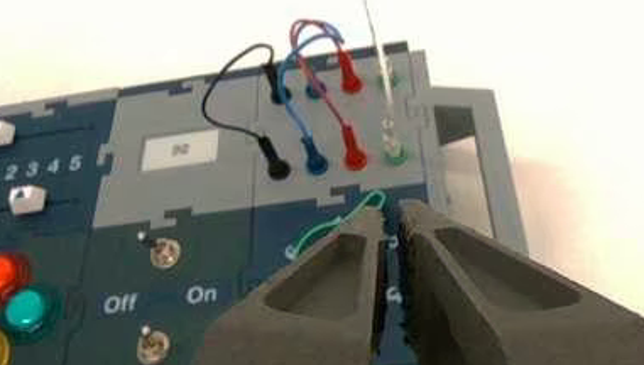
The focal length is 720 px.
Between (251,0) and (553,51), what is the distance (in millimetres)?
267

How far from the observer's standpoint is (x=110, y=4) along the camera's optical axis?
0.67 metres

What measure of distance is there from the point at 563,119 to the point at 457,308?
16.87 inches

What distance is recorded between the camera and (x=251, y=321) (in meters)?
0.09

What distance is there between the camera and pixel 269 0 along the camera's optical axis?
62.7 centimetres

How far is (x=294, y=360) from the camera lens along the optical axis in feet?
0.26

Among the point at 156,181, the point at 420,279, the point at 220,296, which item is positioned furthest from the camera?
the point at 156,181

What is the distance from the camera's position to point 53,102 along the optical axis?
1.628 feet

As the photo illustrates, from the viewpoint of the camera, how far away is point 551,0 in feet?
1.82

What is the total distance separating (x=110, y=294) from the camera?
0.41 m

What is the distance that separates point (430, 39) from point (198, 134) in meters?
0.21

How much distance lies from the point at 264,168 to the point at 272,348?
0.35 meters

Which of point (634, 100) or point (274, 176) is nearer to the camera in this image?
point (274, 176)

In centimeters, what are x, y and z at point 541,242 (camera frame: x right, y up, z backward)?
(13.7, -3.7, -45.0)

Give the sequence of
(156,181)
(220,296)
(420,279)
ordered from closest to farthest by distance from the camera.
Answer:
(420,279), (220,296), (156,181)

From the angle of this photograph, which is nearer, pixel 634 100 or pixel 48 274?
pixel 48 274

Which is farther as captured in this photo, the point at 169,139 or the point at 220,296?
the point at 169,139

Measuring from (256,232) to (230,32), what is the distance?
0.26 metres

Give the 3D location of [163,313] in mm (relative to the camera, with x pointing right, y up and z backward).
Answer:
(-83, -68, -393)

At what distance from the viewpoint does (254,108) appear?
457 mm

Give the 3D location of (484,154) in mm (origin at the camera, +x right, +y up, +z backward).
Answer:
(91, 16, -400)

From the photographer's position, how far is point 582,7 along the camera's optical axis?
54.6cm

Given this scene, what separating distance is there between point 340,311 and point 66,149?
1.368ft
